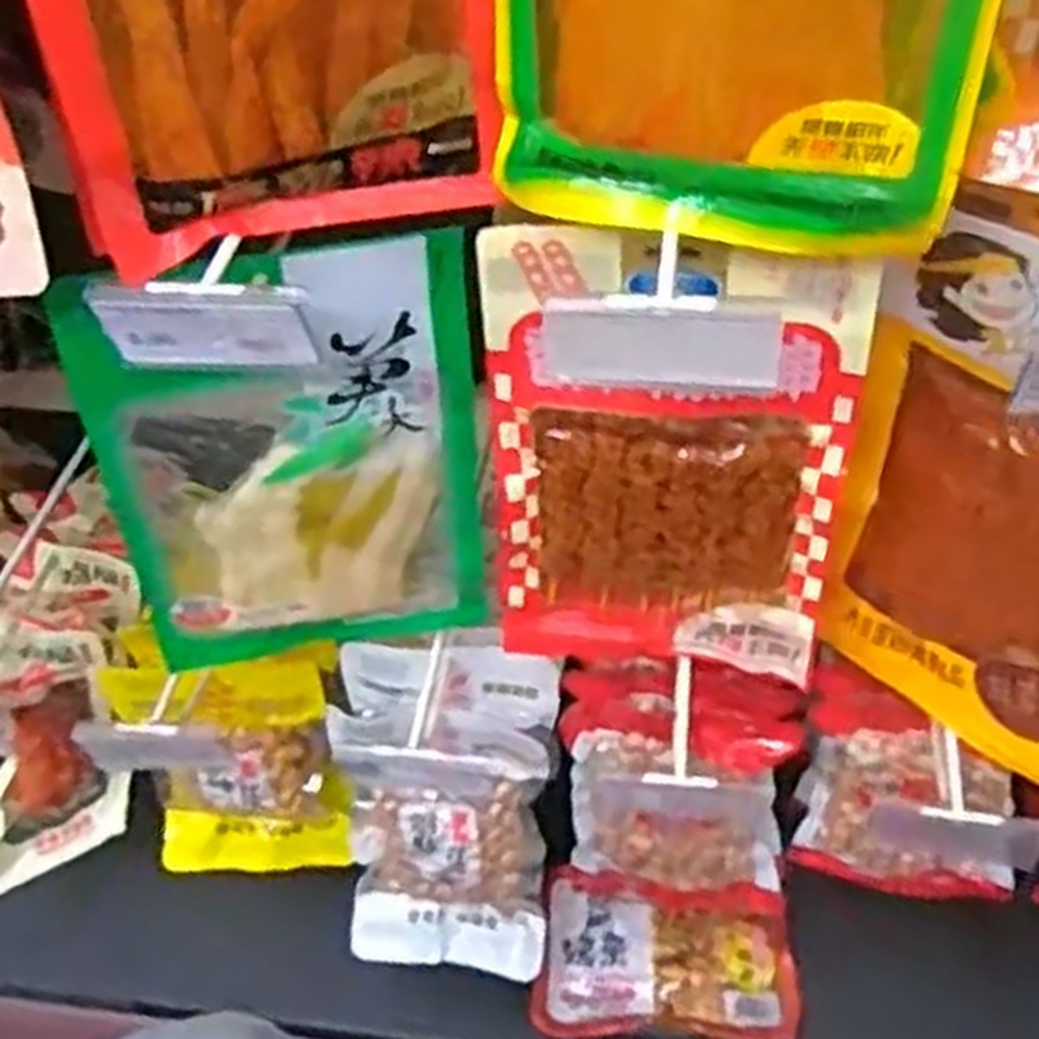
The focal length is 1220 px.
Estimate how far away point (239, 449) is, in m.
0.564
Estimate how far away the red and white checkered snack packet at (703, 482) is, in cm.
58.4
